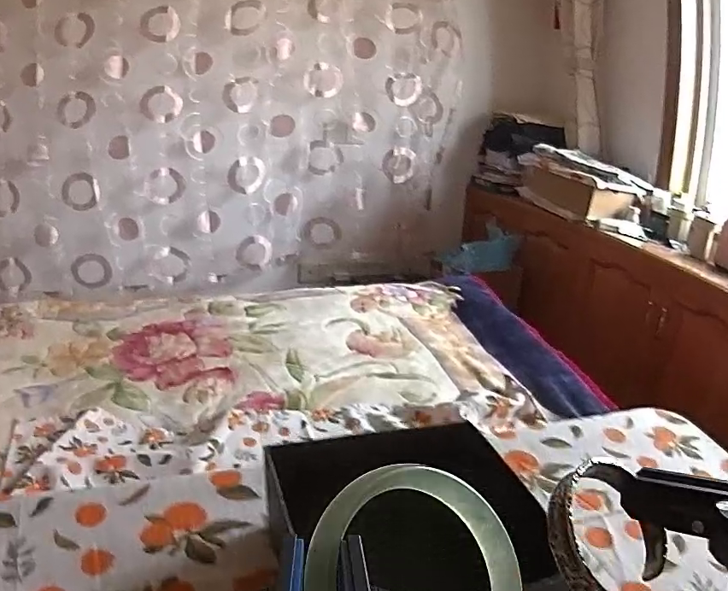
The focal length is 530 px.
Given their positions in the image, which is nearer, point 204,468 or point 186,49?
point 204,468

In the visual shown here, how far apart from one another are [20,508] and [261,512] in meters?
0.167

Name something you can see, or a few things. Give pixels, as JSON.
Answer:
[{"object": "jade bangle", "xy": [413, 575]}]

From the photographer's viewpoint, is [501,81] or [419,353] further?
[501,81]

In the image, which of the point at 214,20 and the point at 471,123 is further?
the point at 471,123

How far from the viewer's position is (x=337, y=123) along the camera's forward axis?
204.7 centimetres

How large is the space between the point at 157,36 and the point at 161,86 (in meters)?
0.206

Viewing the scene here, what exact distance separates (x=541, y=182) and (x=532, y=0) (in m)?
1.016

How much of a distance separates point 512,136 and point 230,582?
2.152 metres

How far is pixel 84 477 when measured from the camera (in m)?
0.611

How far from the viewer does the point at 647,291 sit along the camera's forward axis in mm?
1453

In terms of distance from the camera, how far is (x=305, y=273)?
2217mm

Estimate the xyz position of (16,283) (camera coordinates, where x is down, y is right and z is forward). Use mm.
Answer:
(-119, -1351, 1761)

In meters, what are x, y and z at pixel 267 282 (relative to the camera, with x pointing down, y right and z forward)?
(-0.060, -0.396, 2.174)

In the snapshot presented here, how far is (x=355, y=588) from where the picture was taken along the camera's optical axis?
0.088m

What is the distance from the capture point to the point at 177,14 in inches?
66.45

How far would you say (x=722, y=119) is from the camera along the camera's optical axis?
5.298 ft

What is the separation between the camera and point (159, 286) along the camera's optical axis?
6.582 feet
